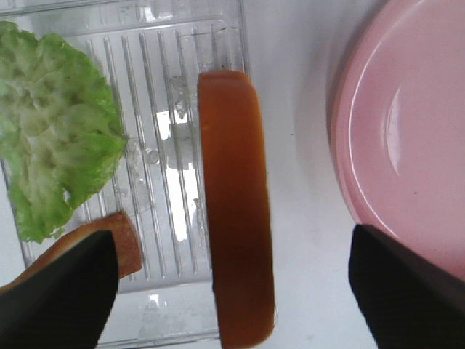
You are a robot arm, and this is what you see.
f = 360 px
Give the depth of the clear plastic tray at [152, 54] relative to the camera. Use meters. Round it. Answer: About 0.23 meters
